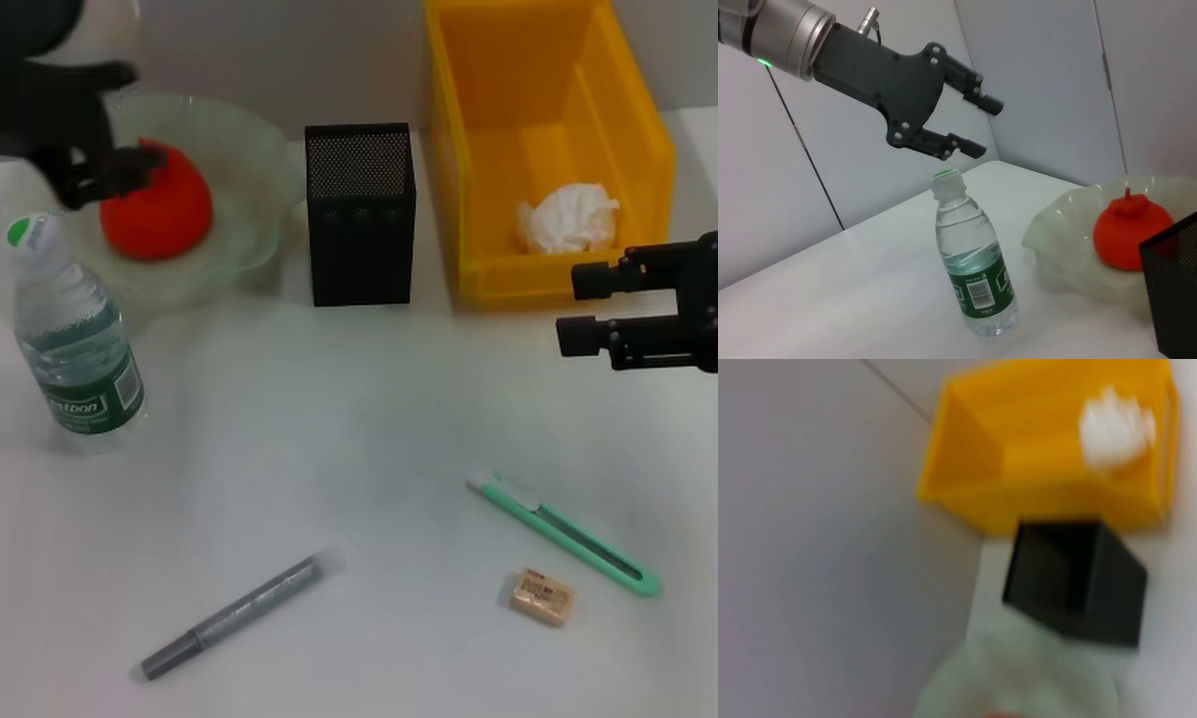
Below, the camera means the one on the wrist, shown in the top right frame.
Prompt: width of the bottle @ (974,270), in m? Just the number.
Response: 0.059

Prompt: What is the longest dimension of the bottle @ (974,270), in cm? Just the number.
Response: 18.0

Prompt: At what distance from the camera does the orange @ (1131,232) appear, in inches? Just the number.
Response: 19.0

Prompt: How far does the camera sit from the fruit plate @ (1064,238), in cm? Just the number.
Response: 55.6

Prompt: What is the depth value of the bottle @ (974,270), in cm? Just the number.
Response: 43.8

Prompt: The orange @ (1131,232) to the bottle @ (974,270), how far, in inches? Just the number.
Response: 6.9

